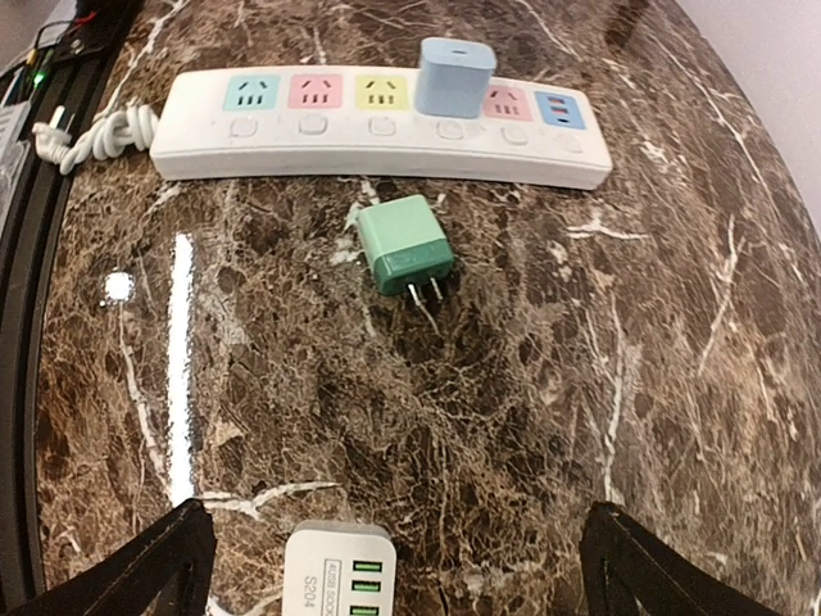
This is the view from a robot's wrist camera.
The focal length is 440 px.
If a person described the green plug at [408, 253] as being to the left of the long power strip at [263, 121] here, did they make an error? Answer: yes
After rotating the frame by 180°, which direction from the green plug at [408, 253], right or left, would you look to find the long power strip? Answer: right
